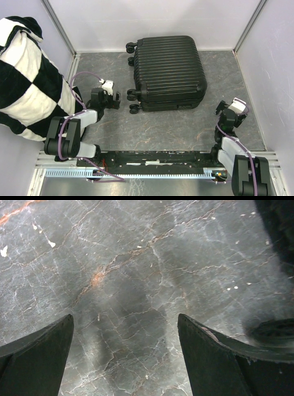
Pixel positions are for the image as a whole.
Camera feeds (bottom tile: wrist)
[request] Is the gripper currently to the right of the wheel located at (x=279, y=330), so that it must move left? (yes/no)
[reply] no
